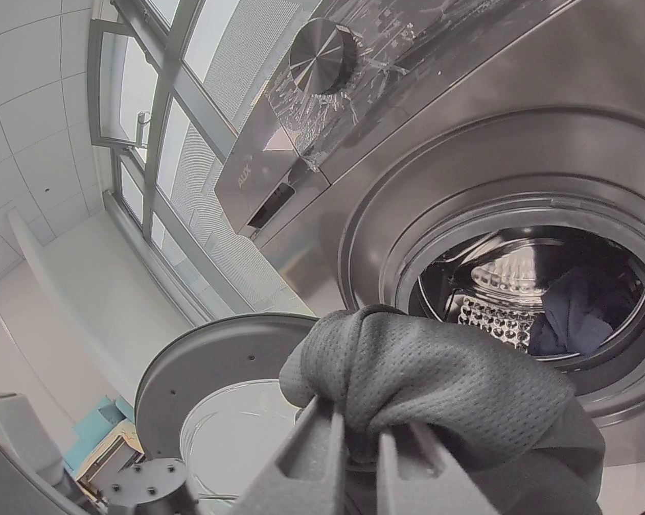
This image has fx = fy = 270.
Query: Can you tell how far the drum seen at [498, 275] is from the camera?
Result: approximately 20.1 inches
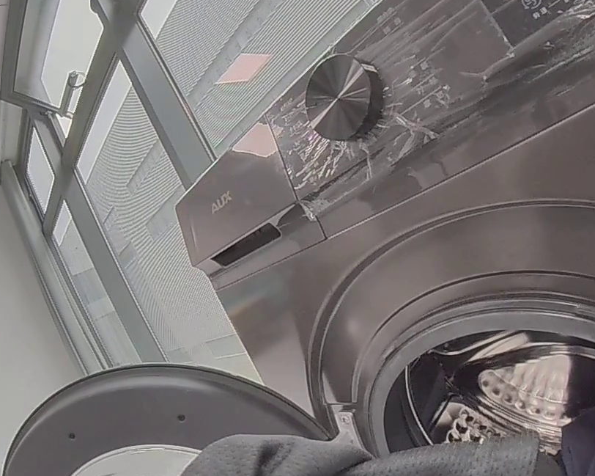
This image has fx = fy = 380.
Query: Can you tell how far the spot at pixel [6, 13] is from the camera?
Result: approximately 71.3 inches
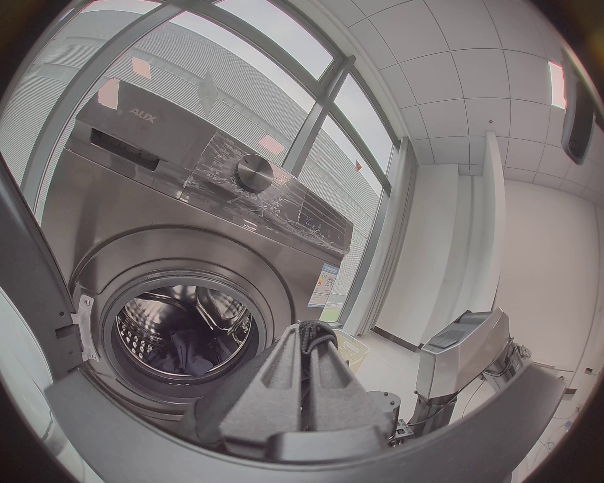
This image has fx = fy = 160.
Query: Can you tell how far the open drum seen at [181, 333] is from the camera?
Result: approximately 15.2 inches
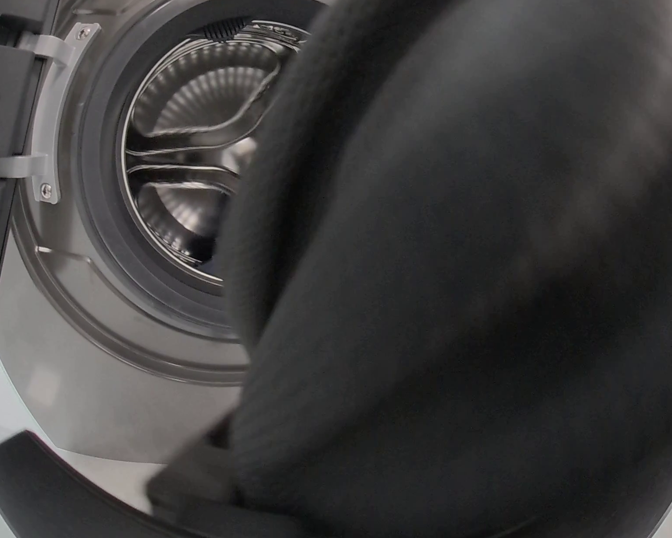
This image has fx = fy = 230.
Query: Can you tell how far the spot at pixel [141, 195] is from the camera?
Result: approximately 12.6 inches
